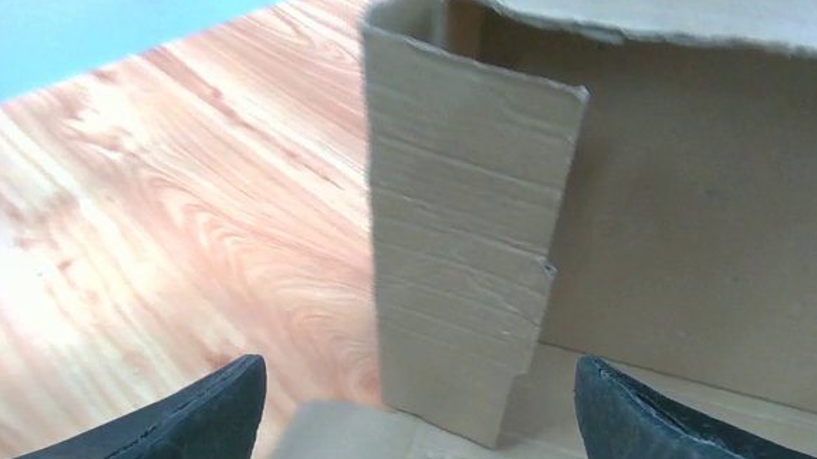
Measured along the approach axis, the fingertips are short of the brown cardboard paper box located at <626, 158> by 88 mm.
To line the gripper up with the brown cardboard paper box located at <626, 158>, it needs to move 82 mm right.
